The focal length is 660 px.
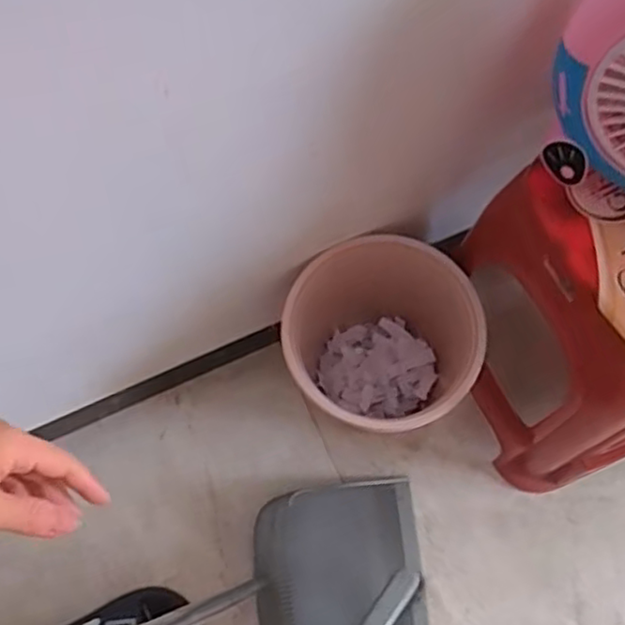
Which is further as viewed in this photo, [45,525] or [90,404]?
[90,404]

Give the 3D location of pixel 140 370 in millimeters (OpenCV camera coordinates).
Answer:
(-242, 81, 930)

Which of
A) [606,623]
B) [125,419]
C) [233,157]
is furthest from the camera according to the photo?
[125,419]

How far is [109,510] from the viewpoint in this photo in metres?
1.021

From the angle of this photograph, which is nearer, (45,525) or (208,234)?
(45,525)

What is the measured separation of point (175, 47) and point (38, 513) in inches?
12.92

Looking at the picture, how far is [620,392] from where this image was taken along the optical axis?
2.246 ft

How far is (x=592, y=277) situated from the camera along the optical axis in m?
0.629

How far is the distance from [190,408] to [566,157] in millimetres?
696

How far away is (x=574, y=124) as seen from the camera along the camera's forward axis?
57.8 centimetres

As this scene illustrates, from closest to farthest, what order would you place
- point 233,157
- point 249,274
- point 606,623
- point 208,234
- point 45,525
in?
point 45,525 → point 233,157 → point 208,234 → point 249,274 → point 606,623

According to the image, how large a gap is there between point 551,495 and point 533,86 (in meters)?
0.619

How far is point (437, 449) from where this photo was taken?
3.369 feet

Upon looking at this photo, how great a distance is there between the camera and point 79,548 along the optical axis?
1004 millimetres

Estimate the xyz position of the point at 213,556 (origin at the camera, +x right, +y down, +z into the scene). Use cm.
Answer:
(-15.1, 37.0, 100.5)

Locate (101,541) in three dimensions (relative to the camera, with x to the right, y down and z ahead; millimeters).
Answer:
(-322, 349, 1010)

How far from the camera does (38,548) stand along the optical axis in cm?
99.3

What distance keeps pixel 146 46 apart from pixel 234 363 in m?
0.679

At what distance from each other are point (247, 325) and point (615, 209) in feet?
1.702

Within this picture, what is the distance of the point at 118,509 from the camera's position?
3.354 ft

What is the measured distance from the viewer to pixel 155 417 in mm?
1065

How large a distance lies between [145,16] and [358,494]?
2.535 ft

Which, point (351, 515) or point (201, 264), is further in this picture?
point (351, 515)
